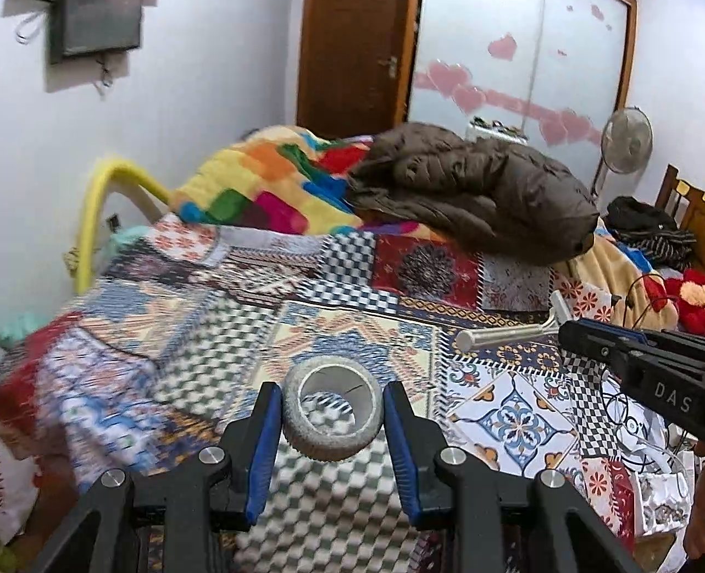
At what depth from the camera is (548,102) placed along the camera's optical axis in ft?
5.634

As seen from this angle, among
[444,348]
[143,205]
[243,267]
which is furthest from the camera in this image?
[143,205]

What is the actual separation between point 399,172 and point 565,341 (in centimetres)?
61.3

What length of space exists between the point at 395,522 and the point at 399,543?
0.106 ft

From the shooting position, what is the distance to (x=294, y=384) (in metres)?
0.111

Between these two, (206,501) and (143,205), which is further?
(143,205)

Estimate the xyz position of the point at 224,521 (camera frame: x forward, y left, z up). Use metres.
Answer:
(0.057, 0.028, -0.051)

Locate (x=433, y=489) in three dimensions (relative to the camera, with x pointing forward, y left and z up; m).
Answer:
(0.066, -0.019, -0.046)

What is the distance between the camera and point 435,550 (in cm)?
27.3

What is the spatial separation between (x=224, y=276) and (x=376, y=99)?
2500 millimetres

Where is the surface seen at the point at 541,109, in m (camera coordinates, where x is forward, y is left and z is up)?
(1.761, -1.264, 1.190)

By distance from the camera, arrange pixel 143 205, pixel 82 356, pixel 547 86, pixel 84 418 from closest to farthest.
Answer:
pixel 84 418 < pixel 82 356 < pixel 143 205 < pixel 547 86

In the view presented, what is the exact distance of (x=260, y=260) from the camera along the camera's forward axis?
0.680 metres

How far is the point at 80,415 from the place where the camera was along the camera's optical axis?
0.256 meters

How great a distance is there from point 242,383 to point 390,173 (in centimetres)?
57.4

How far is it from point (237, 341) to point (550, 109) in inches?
92.63

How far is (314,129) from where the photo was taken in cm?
274.3

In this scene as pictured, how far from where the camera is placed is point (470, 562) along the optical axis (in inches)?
1.67

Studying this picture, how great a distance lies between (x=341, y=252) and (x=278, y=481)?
441 millimetres

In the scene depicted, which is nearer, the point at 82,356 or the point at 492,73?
the point at 82,356

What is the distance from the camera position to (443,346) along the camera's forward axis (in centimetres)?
46.4

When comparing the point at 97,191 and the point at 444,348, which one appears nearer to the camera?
the point at 444,348

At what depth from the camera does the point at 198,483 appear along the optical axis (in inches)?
2.39
